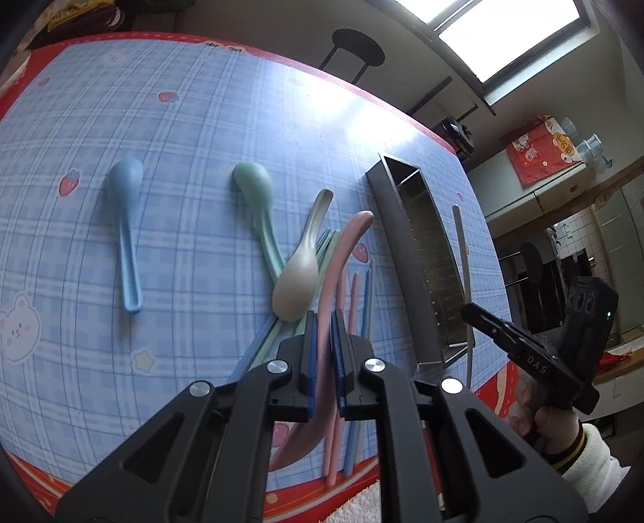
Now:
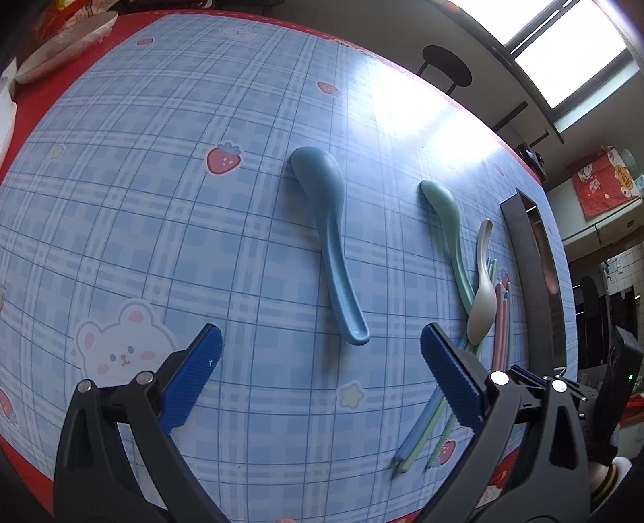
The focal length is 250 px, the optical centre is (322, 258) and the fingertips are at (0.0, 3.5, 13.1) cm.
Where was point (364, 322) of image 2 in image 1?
[138, 295]
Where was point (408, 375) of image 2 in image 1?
[199, 348]
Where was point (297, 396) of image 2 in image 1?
[102, 357]
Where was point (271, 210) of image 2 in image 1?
[90, 217]
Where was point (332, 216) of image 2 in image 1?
[123, 214]
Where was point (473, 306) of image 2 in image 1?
[280, 279]
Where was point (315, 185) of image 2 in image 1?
[114, 192]
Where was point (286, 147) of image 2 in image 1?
[110, 163]
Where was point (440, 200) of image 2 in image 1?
[248, 179]
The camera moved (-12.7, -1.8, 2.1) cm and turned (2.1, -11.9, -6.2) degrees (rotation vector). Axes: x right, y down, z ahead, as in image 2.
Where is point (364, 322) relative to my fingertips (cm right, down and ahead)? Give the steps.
In image 1: (138, 295)
Lens distortion: too large to triangulate
Depth ≈ 14.3 cm
Right of the camera = (x − centre x) × depth ÷ focal length = (364 − 322) × 14.3 ÷ 250 = 2.4 cm
Down from the camera = (y − centre y) × depth ÷ focal length = (322 − 258) × 14.3 ÷ 250 = 3.7 cm
From the fingertips = (right, down, depth) − fingertips = (2.4, 3.7, 14.3) − (0.0, 3.5, 13.1) = (2.4, 0.2, 1.2) cm
If I closed now, would that point be between the fingertips? maybe
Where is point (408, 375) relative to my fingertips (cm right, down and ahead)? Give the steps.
In image 1: (199, 348)
Lens distortion: too large to triangulate
Depth ≈ 15.7 cm
Right of the camera ≈ 6.1 cm
Down from the camera ≈ 8.4 cm
From the fingertips = (right, down, depth) − fingertips = (6.1, 8.4, 15.7) − (0.0, 3.5, 13.1) = (6.1, 4.9, 2.6) cm
If I closed now, would that point be between the fingertips? no
